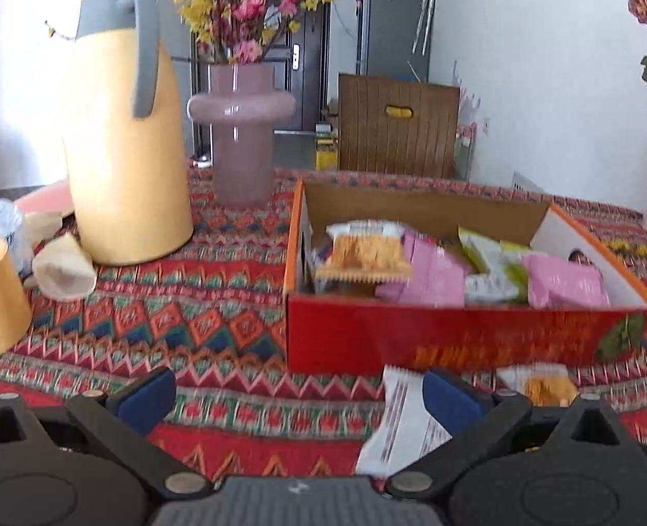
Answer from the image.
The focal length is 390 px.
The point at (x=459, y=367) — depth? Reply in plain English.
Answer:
I'd say 26.5cm.
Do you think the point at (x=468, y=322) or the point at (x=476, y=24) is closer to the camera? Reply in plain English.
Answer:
The point at (x=468, y=322) is closer.
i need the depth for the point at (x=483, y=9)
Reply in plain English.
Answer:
166.9cm from the camera.
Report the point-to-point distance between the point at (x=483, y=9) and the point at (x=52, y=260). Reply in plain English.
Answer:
Estimated: 226.8cm.
